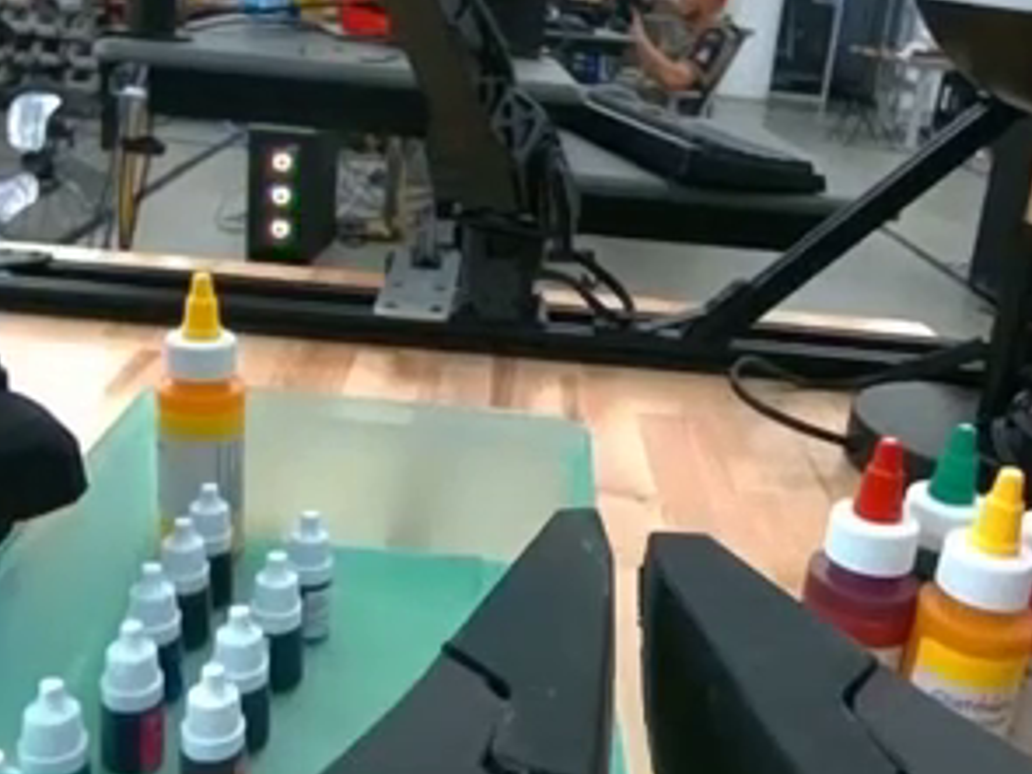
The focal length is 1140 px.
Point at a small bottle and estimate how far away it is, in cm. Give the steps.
Position in the image: (970, 625)
Edge pixels: (933, 585), (1025, 606)
Apparent size = √((1025 − 933)² + (606 − 585)²) = 94 px
Physical size ≈ 2.9 cm
Distance from the camera = focal length × physical size / apparent size = 1140 × 2.9 / 94 = 35.2 cm
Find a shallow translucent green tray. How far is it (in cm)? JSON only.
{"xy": [435, 481], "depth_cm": 58.7}
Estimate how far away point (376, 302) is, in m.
0.98
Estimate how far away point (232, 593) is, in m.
0.52
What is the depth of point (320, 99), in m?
1.20
